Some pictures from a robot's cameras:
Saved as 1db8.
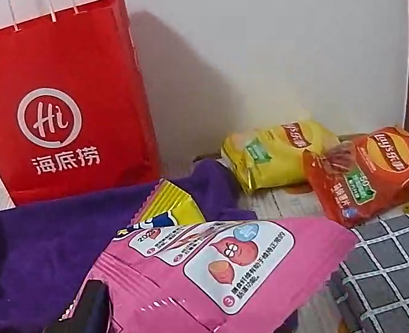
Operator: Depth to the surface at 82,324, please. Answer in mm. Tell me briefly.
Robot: Somewhere near 86 mm.
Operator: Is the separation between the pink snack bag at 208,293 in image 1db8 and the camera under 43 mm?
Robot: no
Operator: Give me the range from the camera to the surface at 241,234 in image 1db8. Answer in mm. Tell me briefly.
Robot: Maybe 106 mm.
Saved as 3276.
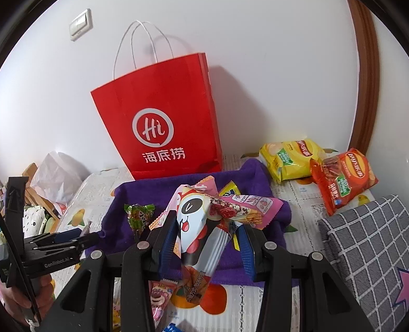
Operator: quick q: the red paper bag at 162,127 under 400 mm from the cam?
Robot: yes
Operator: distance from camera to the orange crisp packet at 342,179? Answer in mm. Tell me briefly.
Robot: Roughly 233 mm from the viewpoint.
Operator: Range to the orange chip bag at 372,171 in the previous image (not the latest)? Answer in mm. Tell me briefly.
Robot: Close to 440 mm.
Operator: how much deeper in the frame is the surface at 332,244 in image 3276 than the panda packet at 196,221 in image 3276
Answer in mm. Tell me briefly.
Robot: The surface at 332,244 in image 3276 is 74 mm farther back.
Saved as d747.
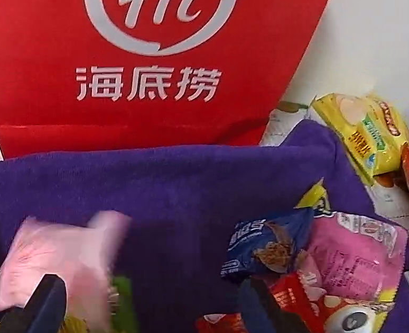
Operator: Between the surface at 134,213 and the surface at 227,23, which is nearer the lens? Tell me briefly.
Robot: Pretty sure it's the surface at 227,23.
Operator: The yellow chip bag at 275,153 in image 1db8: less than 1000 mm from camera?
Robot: yes
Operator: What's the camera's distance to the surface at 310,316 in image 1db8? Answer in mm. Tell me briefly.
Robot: I'd estimate 338 mm.
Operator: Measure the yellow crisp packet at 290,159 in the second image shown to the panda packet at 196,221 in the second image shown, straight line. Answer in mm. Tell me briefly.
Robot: The distance is about 293 mm.
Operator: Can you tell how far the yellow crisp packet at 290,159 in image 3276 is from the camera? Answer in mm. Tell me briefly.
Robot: Around 312 mm.
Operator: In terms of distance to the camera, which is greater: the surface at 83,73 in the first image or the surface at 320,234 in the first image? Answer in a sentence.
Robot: The surface at 83,73 in the first image is the farther one.
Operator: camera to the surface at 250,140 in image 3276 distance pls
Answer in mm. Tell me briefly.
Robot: 428 mm or so.
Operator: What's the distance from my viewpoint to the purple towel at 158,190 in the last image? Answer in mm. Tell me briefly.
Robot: Roughly 250 mm.
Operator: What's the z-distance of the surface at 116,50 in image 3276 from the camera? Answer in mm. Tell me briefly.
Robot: Roughly 288 mm.
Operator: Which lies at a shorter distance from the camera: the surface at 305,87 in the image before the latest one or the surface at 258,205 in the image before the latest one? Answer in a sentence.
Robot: The surface at 258,205 in the image before the latest one is closer to the camera.
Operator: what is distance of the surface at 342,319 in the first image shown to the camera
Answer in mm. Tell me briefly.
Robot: 328 mm.
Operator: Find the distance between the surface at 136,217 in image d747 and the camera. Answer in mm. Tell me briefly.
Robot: The depth is 234 mm.
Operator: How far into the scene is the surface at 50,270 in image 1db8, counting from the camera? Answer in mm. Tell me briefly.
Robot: Roughly 424 mm.
